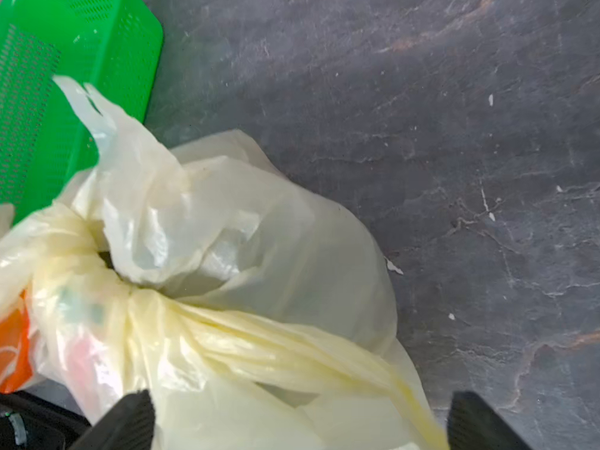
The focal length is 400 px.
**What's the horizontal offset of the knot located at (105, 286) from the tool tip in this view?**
left by 7.4 centimeters

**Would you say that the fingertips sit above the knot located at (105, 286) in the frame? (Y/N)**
N

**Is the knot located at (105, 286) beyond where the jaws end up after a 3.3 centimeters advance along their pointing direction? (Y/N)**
Y

